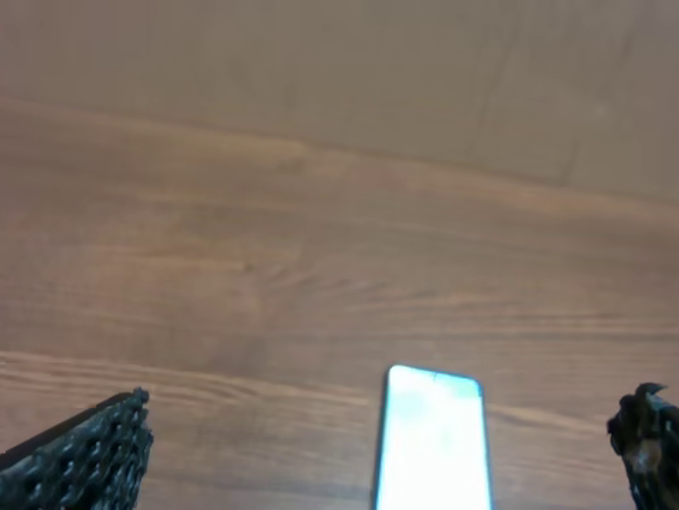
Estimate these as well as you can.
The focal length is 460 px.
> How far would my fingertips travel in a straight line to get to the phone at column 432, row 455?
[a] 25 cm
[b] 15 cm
a
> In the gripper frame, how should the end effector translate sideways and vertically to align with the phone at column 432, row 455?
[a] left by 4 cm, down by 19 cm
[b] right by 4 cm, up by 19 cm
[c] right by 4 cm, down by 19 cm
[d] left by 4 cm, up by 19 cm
c
